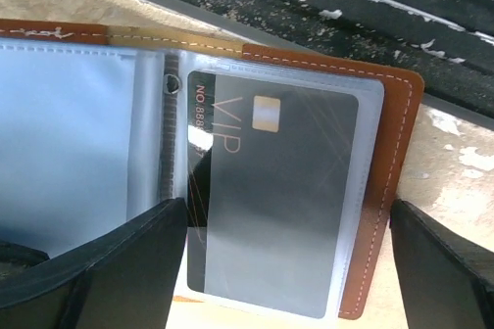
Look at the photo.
<question>Check whether the end effector's approach axis comes within 1 inch of the card holder at [174, 49]. True or false?</question>
<answer>false</answer>
<question>Could you estimate how far the black card at [271, 128] is from the fingertips of the gripper, in inches? Number only.</question>
<answer>1.4</answer>
<question>How far does the hand need to go straight ahead to be even with the card holder at [174, 49], in inches? Number only.</question>
<answer>1.0</answer>
